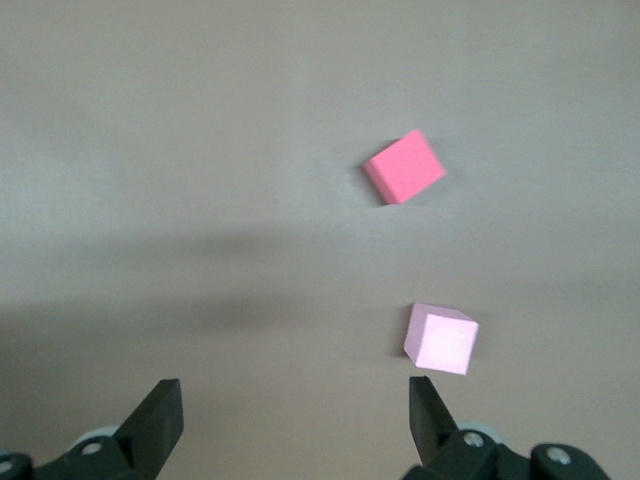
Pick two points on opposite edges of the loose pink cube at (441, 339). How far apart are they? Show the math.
True size ~ 8.0 cm
Opposite edges: (406, 332), (473, 346)
Size in pixels = sqrt((473 - 406)**2 + (346 - 332)**2) = 68 px
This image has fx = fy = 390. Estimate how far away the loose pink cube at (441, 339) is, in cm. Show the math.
Depth = focal length * true size / size in pixels = 390 * 8.0 / 68 = 45.9 cm
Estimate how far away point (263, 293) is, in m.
0.483
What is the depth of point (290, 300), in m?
0.485
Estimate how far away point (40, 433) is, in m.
0.488
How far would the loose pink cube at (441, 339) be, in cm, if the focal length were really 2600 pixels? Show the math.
Depth = focal length * true size / size in pixels = 2600 * 8.0 / 68 = 305.9 cm
